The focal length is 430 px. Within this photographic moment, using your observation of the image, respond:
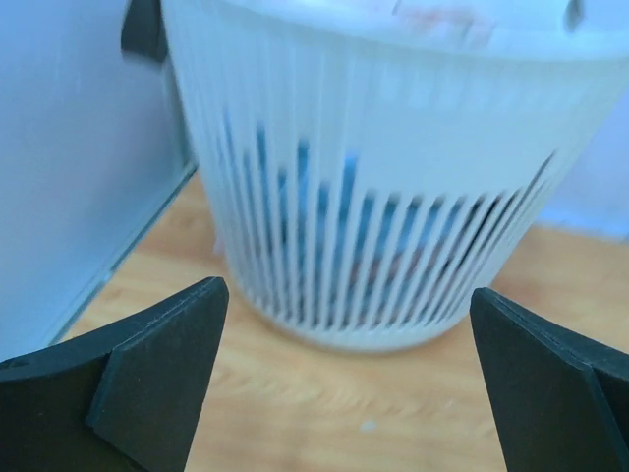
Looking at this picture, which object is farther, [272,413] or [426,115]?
[272,413]

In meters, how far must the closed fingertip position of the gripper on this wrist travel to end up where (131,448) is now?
0.080

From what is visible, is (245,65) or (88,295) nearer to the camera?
(245,65)

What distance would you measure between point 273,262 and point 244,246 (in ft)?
0.090

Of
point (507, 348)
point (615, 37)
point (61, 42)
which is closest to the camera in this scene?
point (507, 348)

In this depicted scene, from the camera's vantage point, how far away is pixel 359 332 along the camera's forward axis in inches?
13.89

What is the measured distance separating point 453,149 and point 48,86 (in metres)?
0.358

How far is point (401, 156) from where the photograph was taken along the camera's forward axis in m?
0.220

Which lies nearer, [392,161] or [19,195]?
[392,161]

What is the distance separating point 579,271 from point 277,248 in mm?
419

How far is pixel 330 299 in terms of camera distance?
13.00 inches

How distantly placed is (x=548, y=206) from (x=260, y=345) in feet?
1.491

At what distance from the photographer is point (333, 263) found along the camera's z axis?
298mm

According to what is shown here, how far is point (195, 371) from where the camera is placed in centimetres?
12.5

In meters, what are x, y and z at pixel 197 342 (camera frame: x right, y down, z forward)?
(-0.034, 0.031, 0.127)

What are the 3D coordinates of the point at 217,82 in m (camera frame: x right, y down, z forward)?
(-0.052, -0.084, 0.236)

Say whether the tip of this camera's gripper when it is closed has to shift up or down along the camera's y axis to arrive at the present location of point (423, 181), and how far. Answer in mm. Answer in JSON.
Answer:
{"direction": "up", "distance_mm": 50}

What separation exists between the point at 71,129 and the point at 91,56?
0.245 feet

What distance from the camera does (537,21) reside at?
368 mm

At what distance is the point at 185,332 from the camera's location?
118mm

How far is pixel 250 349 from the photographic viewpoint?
0.406 meters

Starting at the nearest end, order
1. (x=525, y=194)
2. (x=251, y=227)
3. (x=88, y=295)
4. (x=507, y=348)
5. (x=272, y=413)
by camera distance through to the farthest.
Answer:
(x=507, y=348), (x=525, y=194), (x=251, y=227), (x=272, y=413), (x=88, y=295)

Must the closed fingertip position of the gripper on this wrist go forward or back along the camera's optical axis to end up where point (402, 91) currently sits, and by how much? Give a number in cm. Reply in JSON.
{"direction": "forward", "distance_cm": 4.7}

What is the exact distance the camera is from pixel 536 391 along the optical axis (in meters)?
0.094

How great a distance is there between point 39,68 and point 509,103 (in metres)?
0.379

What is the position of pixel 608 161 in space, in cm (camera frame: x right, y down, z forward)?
(39.0, -9.9, 52.8)

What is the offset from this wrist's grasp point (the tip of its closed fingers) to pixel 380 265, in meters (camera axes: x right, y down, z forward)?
(0.034, 0.000, 0.139)
